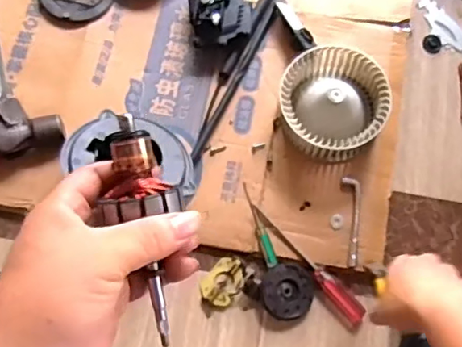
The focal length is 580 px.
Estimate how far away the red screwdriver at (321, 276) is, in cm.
74.8
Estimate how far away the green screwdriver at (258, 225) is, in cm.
76.4
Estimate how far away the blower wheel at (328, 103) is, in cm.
77.3
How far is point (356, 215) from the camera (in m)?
0.756
